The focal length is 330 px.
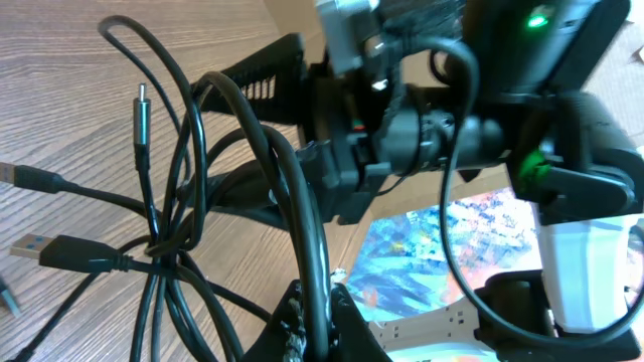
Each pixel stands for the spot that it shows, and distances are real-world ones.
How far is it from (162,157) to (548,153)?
0.486 meters

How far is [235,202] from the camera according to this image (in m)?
0.167

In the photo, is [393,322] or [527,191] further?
[393,322]

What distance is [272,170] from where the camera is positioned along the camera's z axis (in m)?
0.095

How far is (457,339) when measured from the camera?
0.387 meters

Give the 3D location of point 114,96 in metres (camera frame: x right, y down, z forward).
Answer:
(-0.298, -0.122, 0.462)

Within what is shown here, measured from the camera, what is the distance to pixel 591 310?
11.26 inches

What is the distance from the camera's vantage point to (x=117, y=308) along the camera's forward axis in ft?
1.268

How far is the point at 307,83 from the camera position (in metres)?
0.212

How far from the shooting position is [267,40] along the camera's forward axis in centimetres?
85.1

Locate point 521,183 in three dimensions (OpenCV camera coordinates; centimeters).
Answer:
(12.3, 0.1, 20.2)

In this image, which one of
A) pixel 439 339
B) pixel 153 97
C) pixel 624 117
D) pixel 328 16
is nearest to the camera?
pixel 328 16

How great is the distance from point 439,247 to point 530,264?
26.4 centimetres

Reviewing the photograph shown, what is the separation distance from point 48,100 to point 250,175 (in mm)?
391

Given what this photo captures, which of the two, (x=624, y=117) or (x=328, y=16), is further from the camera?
(x=624, y=117)

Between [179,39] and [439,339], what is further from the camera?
[179,39]

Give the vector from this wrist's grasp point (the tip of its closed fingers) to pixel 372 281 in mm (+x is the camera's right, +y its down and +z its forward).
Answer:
(188, 340, 1132)

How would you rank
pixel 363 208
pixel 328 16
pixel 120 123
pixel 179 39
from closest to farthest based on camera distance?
pixel 328 16
pixel 363 208
pixel 120 123
pixel 179 39

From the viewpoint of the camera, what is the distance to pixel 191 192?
0.161 metres

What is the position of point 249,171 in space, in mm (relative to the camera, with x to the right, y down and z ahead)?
(-35, -5, 157)

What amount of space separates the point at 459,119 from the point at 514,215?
890 mm

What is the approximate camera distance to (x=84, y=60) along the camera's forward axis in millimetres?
440

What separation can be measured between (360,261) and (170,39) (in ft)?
3.061

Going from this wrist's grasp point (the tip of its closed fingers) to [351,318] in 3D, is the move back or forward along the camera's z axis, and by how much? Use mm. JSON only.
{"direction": "back", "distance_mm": 26}

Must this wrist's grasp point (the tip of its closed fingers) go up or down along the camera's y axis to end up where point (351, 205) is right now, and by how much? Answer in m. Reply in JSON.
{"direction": "up", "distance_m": 0.021}

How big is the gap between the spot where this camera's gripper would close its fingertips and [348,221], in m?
0.105

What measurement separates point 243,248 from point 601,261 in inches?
19.14
